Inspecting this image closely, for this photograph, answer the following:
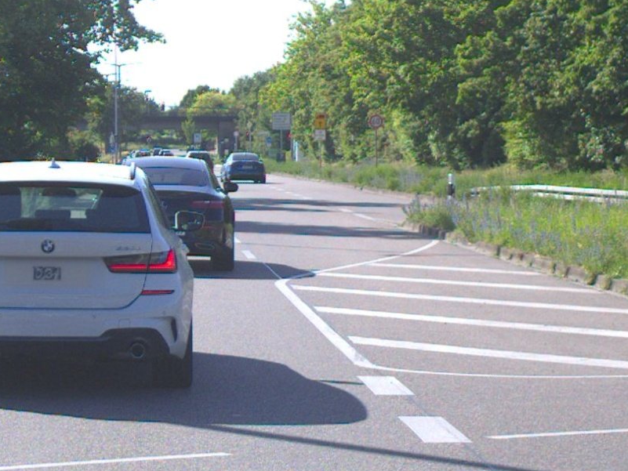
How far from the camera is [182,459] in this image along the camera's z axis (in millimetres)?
13252

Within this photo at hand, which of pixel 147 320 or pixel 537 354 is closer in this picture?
pixel 147 320

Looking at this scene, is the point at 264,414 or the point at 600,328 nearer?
the point at 264,414

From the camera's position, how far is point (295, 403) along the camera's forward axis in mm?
16444

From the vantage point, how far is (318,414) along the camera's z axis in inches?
615

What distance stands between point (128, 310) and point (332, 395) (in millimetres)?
1708

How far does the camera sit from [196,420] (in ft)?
50.3

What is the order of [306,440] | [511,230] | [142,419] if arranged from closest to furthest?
[306,440] < [142,419] < [511,230]

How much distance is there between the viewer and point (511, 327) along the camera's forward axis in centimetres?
2347

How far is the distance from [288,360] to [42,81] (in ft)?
182

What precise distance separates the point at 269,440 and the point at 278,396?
100 inches

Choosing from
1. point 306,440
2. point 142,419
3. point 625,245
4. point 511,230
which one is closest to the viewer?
point 306,440

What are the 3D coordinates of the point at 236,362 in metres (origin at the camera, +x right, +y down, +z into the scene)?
(-0.56, 0.91, 19.47)

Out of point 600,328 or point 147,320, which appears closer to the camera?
point 147,320

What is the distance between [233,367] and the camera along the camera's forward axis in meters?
19.0

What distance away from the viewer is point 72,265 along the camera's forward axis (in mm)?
15678

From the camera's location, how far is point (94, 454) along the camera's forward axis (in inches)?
535

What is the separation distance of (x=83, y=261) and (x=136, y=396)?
1.14 m

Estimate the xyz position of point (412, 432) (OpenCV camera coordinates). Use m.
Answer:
(0.53, 1.06, 14.58)

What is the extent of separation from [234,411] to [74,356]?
998 mm

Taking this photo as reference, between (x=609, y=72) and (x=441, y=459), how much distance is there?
202 feet

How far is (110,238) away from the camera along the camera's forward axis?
15.8 m

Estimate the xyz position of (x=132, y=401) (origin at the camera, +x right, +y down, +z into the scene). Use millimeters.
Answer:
(-1098, 1001, 16310)
